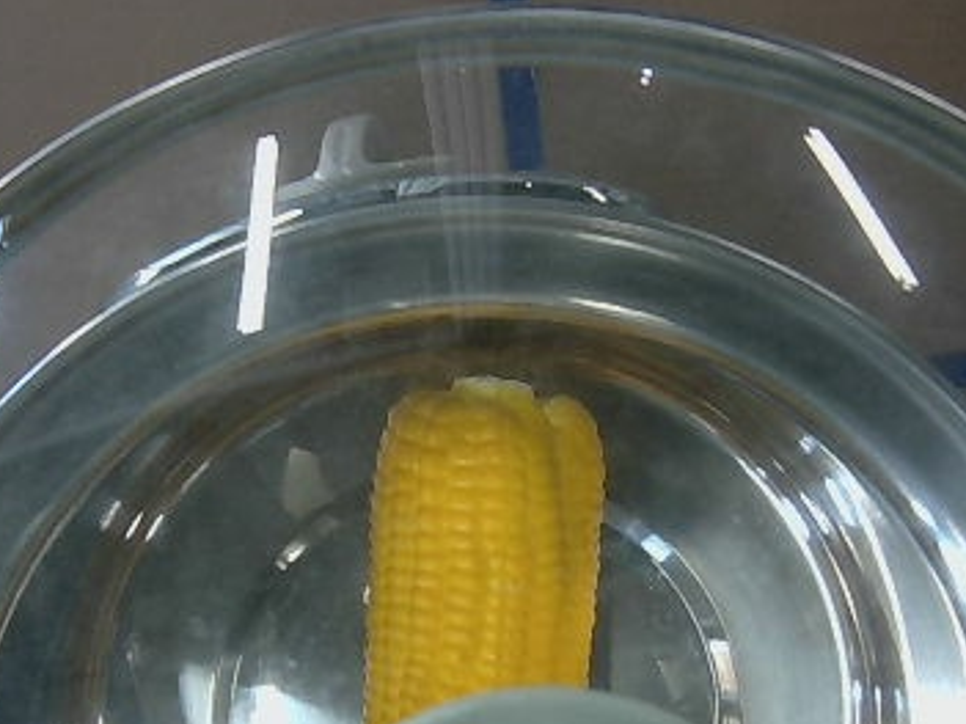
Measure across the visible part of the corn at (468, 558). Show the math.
Real span ≈ 4.8 cm
Edge pixels: (373, 554), (595, 564)
Span in the image = √((595 - 373)² + (564 - 554)²) = 222 px
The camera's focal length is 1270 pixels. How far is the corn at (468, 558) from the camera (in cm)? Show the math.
Distance = focal length × real span / span in the image = 1270 × 4.8 / 222 = 27.5 cm
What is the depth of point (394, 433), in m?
0.272
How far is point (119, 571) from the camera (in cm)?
26.8
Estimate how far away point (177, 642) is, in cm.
29.8
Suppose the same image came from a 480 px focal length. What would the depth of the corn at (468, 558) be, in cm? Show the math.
Distance = focal length × real span / span in the image = 480 × 4.8 / 222 = 10.4 cm
